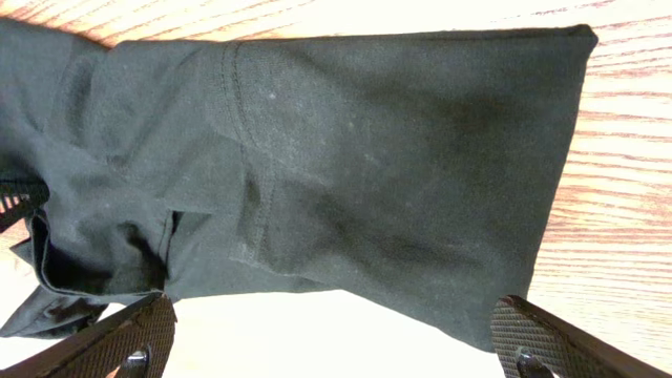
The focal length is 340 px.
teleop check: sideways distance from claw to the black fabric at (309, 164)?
Left: 14 mm
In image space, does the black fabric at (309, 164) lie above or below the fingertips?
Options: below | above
above
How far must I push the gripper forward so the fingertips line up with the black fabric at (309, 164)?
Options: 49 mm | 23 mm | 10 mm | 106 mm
106 mm
